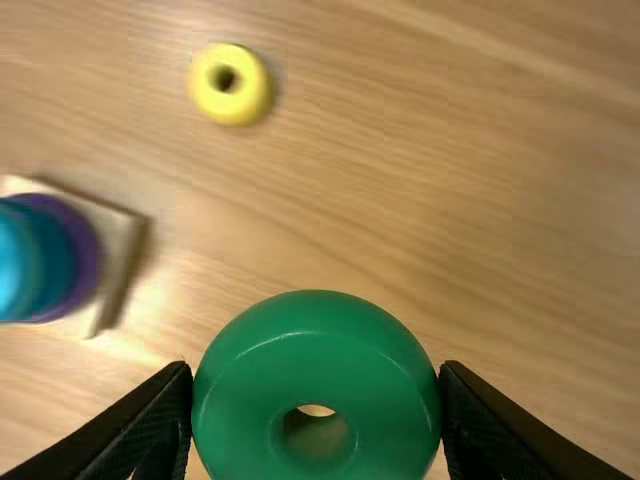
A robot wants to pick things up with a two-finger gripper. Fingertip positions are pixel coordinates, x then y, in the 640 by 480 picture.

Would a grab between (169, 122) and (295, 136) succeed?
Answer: No

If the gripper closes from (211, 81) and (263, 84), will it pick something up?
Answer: No

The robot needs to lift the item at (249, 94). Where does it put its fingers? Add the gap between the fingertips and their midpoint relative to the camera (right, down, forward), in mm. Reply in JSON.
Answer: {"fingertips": [[190, 119], [279, 61]], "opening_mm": 68, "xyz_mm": [-51, -98, 250]}

